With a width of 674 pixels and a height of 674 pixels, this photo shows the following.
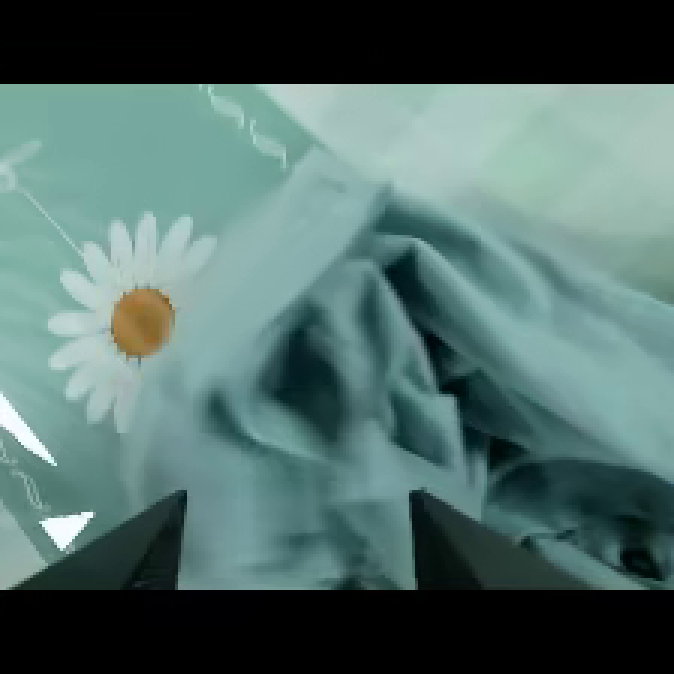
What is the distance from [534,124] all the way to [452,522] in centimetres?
23.0

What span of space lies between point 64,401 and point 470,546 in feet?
0.974

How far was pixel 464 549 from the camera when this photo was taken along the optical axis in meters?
0.154

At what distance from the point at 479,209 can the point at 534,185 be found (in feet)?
0.085

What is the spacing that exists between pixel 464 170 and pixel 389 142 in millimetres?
42

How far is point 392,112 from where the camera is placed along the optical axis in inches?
13.83

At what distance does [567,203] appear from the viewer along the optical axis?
316mm

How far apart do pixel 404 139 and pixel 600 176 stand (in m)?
0.094

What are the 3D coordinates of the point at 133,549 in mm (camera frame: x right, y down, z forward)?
(-35, 39, 152)

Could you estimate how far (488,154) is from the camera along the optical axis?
13.02 inches

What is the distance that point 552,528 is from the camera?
30.7 centimetres

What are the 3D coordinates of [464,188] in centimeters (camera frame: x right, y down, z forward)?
(8.3, -9.0, 33.4)

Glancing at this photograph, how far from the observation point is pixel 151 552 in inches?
6.27

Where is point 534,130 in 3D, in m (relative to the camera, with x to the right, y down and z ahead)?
(0.113, -0.114, 0.324)

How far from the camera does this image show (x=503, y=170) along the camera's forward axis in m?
0.327

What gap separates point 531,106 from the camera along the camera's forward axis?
1.069ft

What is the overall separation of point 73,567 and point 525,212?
0.264m

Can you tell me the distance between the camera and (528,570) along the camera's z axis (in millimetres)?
140
